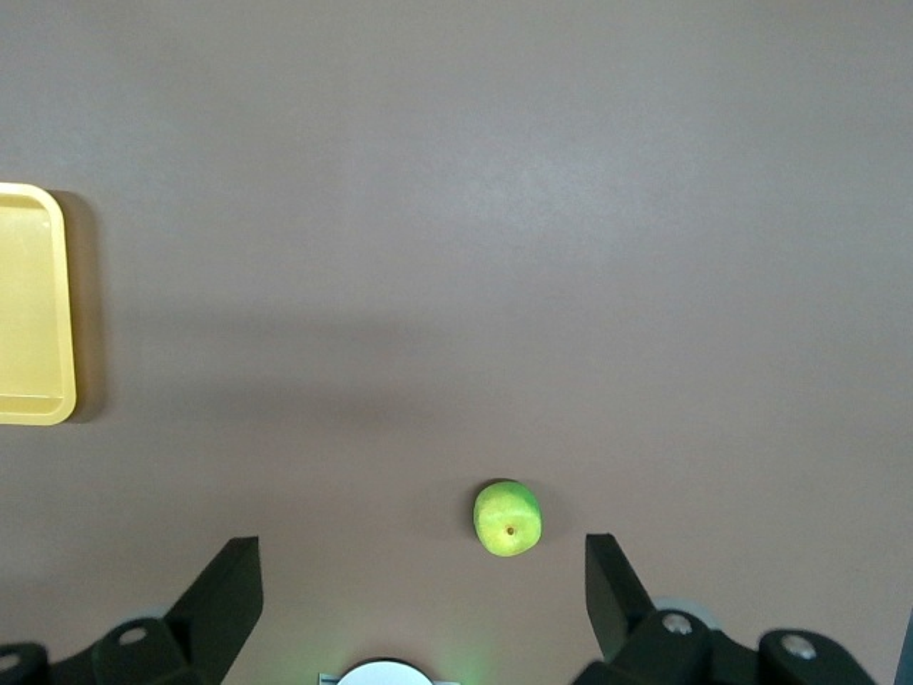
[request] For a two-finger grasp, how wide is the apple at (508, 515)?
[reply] approximately 7.9 cm
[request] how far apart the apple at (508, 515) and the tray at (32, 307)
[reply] approximately 59.1 cm
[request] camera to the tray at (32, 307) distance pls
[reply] approximately 62.5 cm
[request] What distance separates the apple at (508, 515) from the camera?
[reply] approximately 61.1 cm
